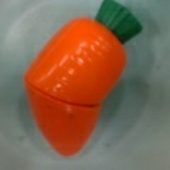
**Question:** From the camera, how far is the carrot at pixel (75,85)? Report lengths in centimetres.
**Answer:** 8.0 centimetres

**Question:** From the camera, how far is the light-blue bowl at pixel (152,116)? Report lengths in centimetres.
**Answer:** 11.6 centimetres

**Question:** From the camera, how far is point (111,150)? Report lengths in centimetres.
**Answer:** 11.8 centimetres

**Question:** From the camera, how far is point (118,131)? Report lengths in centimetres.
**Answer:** 11.9 centimetres

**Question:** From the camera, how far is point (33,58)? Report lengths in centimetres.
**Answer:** 11.1 centimetres

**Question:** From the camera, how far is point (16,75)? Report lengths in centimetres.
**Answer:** 11.2 centimetres

